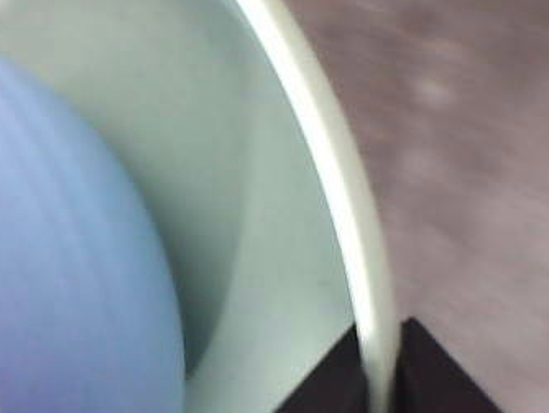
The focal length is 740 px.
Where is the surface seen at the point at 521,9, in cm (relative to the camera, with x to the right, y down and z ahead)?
(6.4, -5.1, 18.4)

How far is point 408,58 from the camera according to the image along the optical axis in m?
0.205

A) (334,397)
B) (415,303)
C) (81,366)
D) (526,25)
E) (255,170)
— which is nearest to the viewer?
(334,397)

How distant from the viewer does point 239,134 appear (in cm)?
15.0

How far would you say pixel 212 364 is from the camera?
0.164 metres

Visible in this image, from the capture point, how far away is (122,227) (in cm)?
13.8

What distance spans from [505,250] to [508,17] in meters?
0.062

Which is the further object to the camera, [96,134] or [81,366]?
[96,134]

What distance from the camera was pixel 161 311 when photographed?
14.3 cm

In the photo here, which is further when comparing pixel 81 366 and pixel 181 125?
pixel 181 125

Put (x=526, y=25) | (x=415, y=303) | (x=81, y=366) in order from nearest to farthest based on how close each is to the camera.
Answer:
(x=81, y=366) → (x=526, y=25) → (x=415, y=303)

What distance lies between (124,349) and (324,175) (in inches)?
1.76

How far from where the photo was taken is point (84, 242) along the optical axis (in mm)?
124

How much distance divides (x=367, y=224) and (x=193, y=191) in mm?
61

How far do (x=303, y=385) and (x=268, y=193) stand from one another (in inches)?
2.17

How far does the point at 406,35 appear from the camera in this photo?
20.6 centimetres

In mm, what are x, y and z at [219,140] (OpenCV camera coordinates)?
(-11, -14, 155)

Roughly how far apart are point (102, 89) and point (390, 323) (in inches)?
3.71

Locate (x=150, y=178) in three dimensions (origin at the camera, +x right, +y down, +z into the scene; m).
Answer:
(-0.027, -0.006, 0.170)

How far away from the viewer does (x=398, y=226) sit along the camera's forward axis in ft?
0.680

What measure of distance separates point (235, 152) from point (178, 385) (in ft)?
0.153

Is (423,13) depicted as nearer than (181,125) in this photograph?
No

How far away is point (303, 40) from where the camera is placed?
4.47 inches
